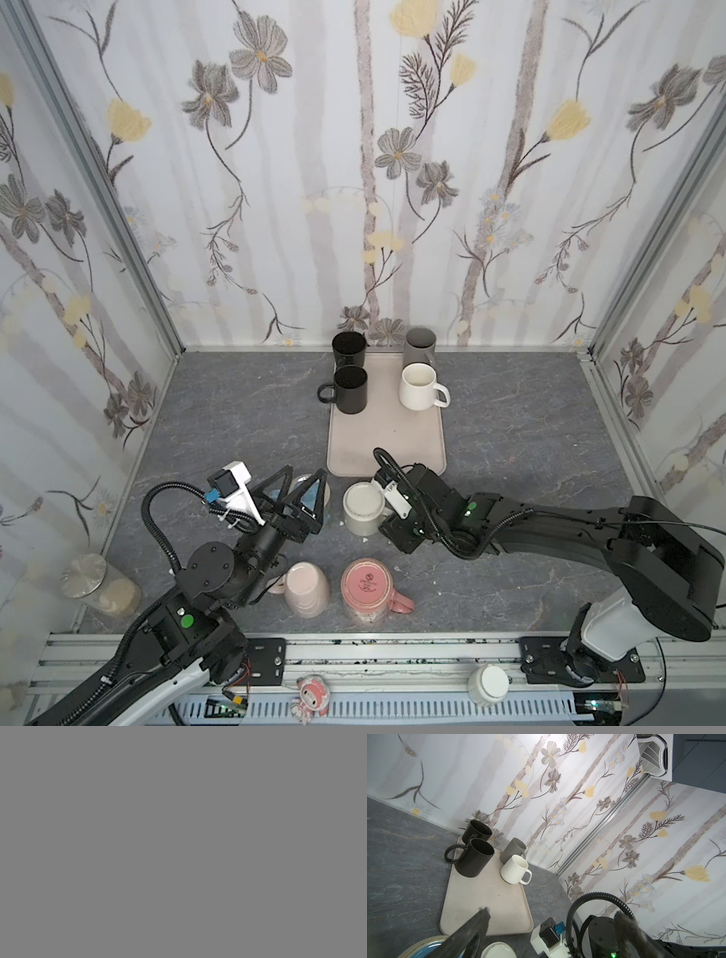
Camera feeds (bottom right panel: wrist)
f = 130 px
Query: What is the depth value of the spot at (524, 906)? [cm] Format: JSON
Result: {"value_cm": 48.4}
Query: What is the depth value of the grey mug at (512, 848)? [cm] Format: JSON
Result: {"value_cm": 57.6}
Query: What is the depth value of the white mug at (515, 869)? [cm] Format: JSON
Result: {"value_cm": 50.0}
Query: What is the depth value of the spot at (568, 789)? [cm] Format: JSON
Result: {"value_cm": 71.3}
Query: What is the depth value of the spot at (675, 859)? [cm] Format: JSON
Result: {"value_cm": 63.9}
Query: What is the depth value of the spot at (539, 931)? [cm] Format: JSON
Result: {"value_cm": 22.4}
